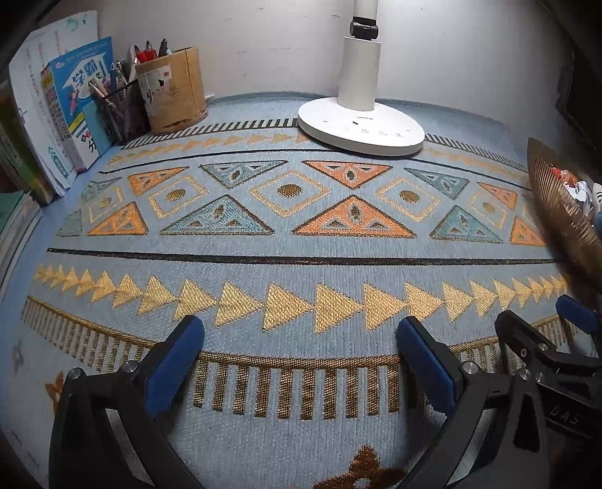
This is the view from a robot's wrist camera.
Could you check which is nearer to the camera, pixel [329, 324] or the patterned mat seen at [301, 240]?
pixel [329, 324]
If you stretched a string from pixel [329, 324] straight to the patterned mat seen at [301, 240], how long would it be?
0.057 metres
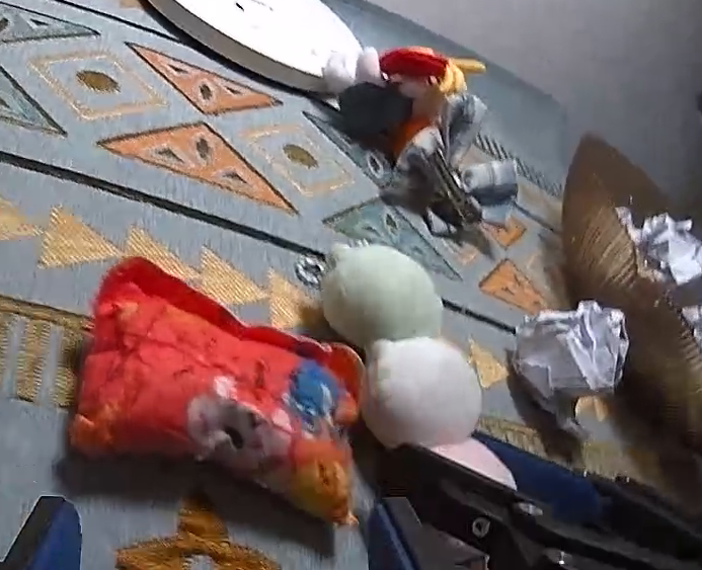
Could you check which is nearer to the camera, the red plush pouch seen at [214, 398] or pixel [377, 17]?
the red plush pouch seen at [214, 398]
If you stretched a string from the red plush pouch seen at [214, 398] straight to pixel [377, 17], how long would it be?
0.426 metres
